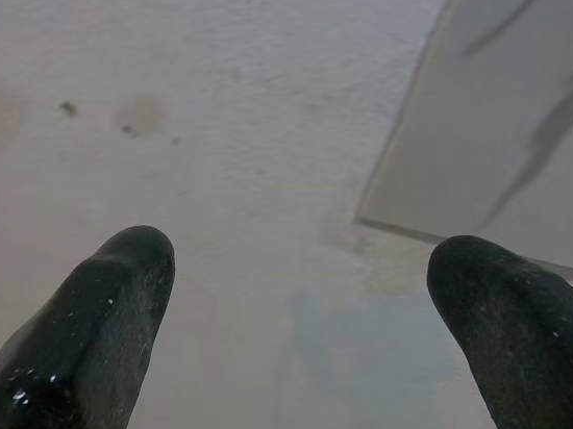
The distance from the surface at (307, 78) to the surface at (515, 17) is 11.6 centimetres.
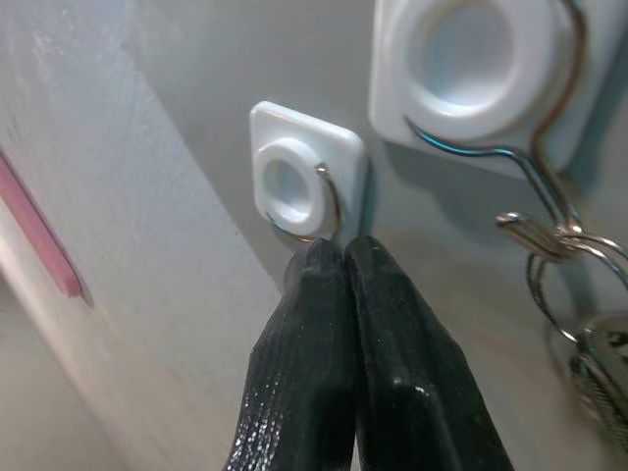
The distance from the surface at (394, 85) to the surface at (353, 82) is 1.6 centimetres.
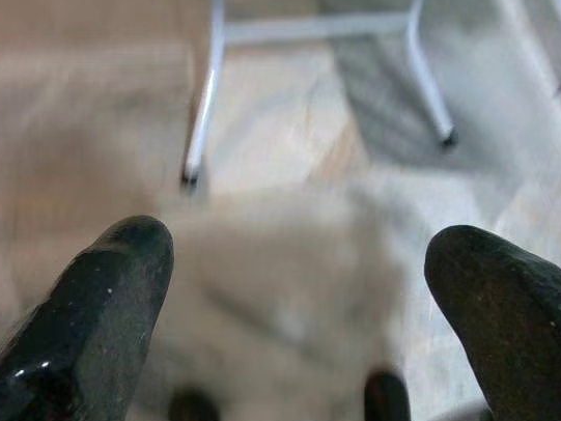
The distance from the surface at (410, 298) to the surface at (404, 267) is 5.3 centimetres.
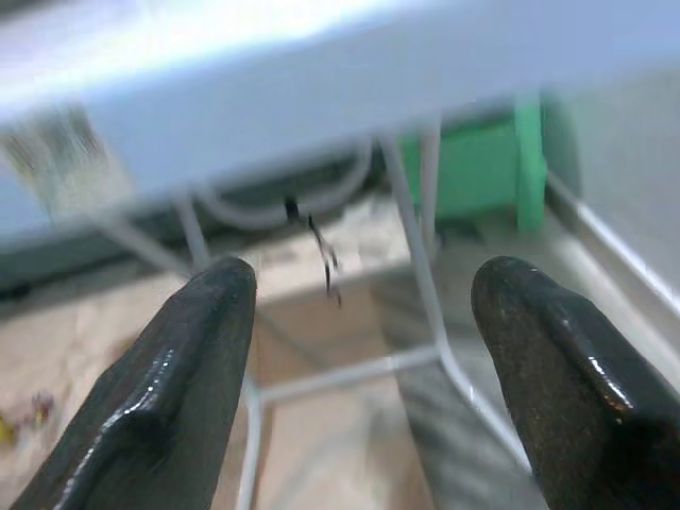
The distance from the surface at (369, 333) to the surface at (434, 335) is 20.2 centimetres.
